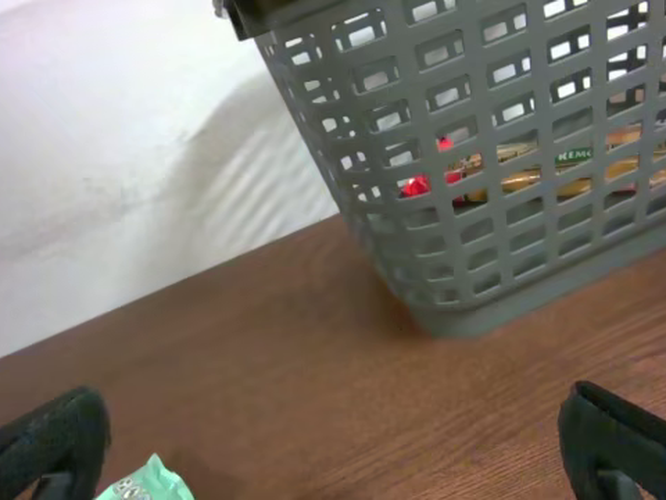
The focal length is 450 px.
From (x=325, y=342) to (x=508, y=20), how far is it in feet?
0.94

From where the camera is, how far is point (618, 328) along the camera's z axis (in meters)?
0.30

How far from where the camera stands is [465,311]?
0.33 metres

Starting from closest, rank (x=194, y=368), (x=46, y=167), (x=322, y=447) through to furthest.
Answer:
(x=322, y=447) < (x=194, y=368) < (x=46, y=167)

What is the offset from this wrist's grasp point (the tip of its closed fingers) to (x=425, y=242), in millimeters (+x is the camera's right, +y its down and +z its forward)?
(56, -39, 186)

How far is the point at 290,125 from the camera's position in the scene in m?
0.57

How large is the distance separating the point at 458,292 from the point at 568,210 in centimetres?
8.9

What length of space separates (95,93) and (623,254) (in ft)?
1.83

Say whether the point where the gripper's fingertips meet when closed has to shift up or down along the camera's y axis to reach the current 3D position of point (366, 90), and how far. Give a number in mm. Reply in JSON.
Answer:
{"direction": "up", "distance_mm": 115}

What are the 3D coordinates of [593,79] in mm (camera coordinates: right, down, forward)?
(145, -95, 245)

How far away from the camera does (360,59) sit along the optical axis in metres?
0.22

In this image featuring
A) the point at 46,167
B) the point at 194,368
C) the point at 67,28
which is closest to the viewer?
the point at 194,368

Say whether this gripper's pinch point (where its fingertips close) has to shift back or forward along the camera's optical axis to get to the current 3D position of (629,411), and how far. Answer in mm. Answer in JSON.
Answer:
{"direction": "back", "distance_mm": 19}

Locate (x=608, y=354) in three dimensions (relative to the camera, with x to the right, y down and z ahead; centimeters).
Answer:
(18.1, 6.9, 28.9)

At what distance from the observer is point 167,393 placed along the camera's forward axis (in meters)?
0.42

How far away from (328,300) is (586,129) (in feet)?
0.92

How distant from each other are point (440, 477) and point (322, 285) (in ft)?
0.84

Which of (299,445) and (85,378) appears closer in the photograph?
(299,445)

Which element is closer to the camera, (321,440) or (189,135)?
(321,440)

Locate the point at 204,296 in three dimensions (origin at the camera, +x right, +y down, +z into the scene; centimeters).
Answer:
(-15.9, 5.8, 56.4)

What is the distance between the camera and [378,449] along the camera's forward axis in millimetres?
291

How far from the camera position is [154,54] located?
0.51 m

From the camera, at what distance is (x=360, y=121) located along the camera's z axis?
23.7 cm

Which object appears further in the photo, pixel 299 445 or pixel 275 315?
pixel 275 315

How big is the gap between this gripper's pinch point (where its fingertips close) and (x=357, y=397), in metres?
0.25

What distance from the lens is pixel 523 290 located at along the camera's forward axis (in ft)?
1.07

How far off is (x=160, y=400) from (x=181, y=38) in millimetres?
390
